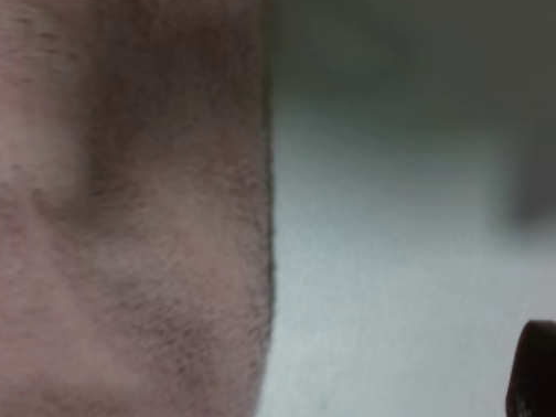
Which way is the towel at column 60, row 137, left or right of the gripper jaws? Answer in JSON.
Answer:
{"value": "left"}
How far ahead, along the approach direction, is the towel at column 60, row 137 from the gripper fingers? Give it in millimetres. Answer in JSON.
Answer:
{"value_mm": 61}
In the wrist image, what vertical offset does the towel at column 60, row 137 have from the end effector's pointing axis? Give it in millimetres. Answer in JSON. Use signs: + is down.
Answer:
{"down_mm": -29}
